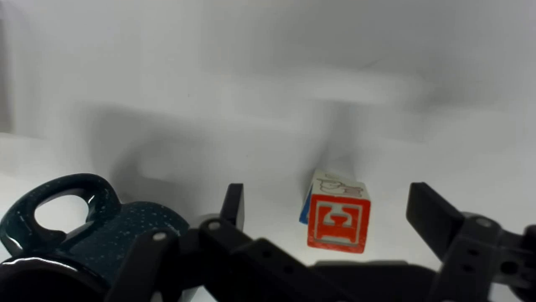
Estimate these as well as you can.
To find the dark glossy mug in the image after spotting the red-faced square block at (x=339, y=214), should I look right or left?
Left

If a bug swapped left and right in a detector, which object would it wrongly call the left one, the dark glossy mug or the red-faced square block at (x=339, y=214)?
The red-faced square block

